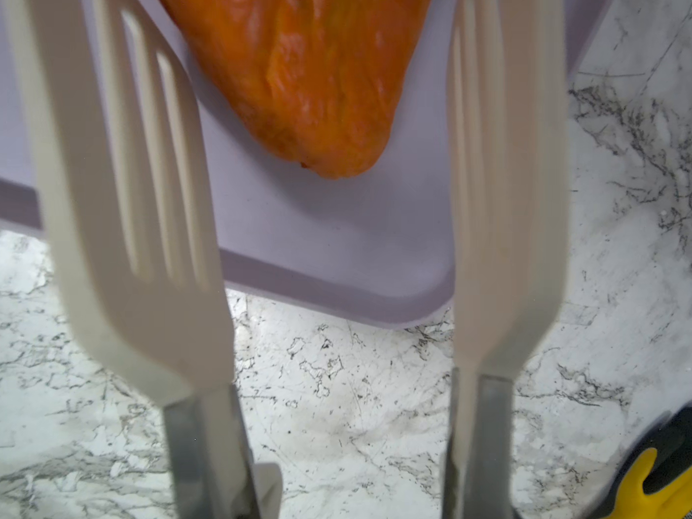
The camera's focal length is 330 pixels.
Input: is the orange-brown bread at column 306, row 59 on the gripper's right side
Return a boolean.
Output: False
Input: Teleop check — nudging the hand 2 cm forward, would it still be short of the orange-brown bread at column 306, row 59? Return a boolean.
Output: True
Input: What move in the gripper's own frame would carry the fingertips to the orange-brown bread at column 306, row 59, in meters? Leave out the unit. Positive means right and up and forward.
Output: [-0.014, 0.097, 0.035]
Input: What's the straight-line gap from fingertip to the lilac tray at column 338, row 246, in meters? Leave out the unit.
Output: 0.080
